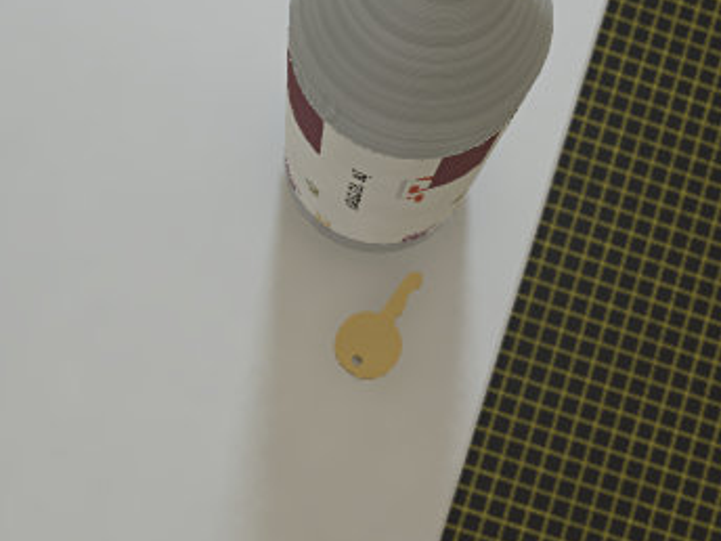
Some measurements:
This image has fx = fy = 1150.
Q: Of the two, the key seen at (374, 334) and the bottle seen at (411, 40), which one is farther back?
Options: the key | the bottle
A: the key
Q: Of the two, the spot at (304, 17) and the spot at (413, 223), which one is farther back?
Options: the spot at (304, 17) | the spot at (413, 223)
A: the spot at (413, 223)
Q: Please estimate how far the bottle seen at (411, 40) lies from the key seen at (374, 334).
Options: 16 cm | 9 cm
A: 16 cm
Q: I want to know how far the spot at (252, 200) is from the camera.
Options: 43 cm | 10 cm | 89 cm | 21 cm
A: 43 cm
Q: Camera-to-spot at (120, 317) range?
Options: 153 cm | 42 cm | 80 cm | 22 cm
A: 42 cm
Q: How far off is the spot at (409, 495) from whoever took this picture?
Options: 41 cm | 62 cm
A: 41 cm
